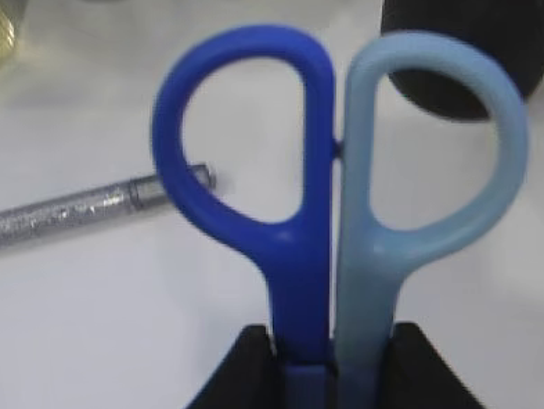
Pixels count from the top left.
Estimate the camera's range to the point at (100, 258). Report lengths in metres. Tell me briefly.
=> 0.293 m.
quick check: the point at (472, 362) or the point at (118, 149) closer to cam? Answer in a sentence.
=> It looks like the point at (472, 362) is nearer.
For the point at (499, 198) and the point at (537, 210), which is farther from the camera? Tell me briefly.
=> The point at (537, 210), I'd say.
